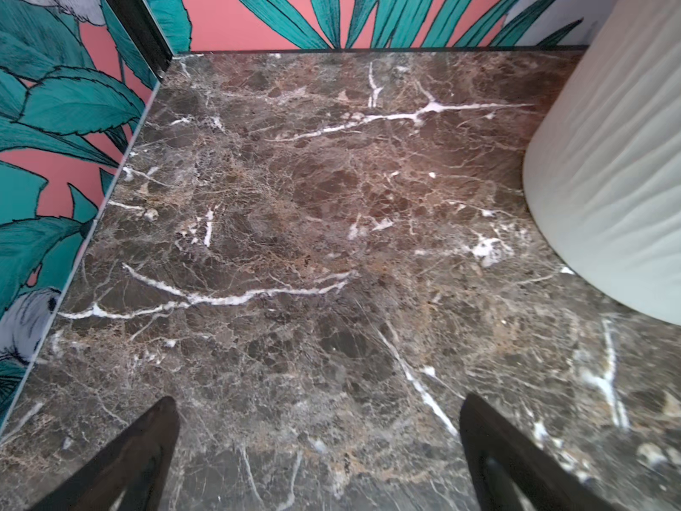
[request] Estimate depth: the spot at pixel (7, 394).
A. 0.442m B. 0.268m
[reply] B
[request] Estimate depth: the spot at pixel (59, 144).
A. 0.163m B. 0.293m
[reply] B
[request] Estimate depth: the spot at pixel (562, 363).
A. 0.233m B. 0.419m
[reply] A
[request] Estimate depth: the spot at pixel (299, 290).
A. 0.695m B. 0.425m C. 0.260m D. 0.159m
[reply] C
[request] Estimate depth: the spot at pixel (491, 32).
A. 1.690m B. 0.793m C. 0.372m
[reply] C
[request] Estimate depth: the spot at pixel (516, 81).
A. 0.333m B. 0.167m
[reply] A
